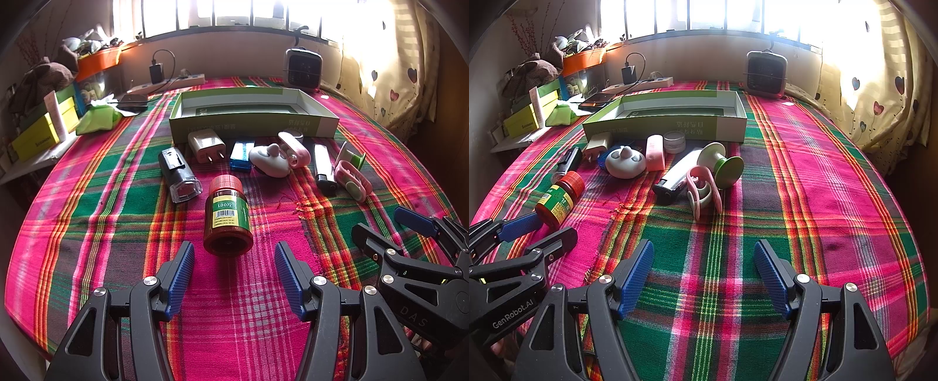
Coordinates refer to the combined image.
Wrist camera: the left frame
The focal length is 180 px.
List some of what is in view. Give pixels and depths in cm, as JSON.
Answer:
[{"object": "power strip", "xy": [176, 82], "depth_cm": 44.5}, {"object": "small heater", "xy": [303, 70], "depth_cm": 38.9}, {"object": "black flashlight", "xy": [180, 174], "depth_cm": 14.8}, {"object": "red-capped brown pill bottle", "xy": [228, 216], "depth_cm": 10.7}, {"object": "open green box", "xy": [252, 117], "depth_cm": 20.5}]

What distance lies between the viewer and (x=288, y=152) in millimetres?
190

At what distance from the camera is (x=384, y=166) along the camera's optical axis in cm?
20.0

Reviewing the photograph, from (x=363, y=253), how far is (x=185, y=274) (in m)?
0.127

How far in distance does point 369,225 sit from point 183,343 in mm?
180

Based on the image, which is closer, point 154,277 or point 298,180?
point 154,277

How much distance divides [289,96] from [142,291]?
0.393 meters

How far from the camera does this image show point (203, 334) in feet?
0.280

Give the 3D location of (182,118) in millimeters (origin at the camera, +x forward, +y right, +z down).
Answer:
(193, -61, -96)

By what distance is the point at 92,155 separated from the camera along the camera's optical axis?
0.221m

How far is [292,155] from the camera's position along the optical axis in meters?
0.190

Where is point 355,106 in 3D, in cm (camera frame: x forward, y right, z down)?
(41.2, 37.6, -28.9)

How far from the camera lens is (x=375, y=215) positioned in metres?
0.142

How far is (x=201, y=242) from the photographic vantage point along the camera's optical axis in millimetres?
131

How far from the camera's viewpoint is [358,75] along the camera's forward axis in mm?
456

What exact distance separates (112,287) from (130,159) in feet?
0.538

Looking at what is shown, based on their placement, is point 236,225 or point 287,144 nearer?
point 236,225

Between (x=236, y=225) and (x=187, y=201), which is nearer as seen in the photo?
(x=236, y=225)
